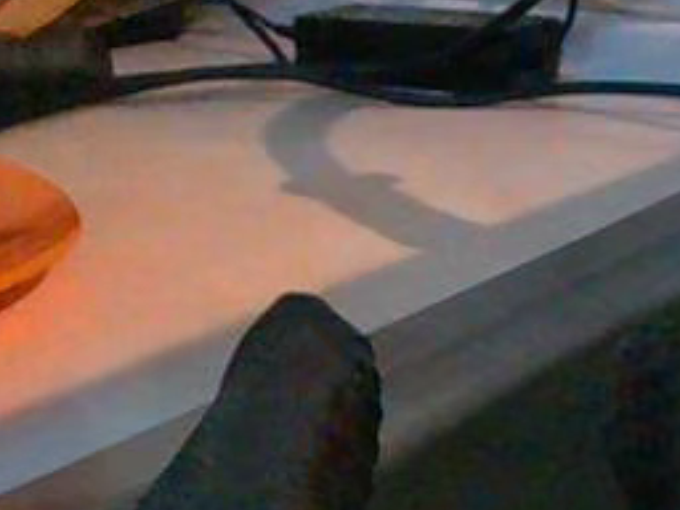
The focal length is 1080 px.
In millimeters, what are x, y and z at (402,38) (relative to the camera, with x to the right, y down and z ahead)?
(31, -106, 519)

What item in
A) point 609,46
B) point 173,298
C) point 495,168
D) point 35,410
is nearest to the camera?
point 35,410

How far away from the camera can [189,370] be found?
0.824 ft

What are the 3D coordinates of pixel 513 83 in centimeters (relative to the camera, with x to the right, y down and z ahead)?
(8.1, -8.0, 49.3)

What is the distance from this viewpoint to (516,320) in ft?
0.893

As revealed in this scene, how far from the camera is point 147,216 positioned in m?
0.360

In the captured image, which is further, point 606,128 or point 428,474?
point 606,128

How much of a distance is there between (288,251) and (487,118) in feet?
0.559

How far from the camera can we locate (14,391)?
0.245 meters

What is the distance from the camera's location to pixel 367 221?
350mm

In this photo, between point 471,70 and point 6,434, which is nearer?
point 6,434

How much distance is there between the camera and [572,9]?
19.04 inches

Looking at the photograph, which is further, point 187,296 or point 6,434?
point 187,296

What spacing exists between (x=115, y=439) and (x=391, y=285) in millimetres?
102

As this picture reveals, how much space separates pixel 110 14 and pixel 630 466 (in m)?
0.155

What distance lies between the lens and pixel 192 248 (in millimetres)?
329

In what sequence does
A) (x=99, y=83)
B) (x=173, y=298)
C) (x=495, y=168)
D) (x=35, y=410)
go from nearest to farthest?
(x=99, y=83)
(x=35, y=410)
(x=173, y=298)
(x=495, y=168)

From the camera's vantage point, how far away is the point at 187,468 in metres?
0.075

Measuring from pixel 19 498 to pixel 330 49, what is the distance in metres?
0.380

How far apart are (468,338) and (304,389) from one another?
0.180 metres

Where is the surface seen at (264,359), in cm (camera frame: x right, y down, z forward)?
(-0.6, 0.9, 9.3)

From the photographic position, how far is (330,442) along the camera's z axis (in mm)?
81

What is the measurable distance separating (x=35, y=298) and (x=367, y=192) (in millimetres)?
130
